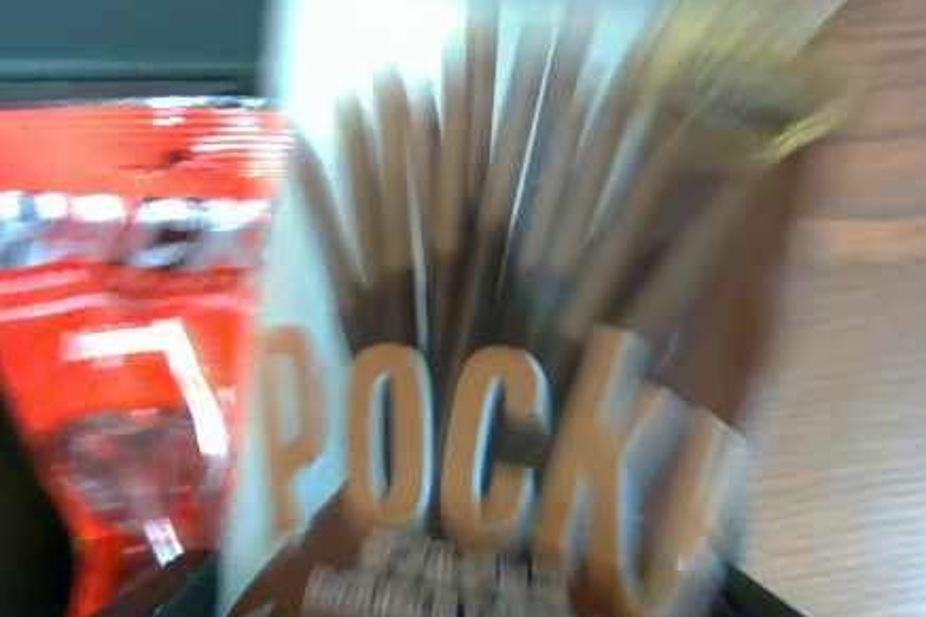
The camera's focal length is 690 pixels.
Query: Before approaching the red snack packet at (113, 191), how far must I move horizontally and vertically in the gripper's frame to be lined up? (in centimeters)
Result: 7.7 left, 3.4 up
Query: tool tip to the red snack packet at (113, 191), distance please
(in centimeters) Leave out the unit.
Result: 12.1
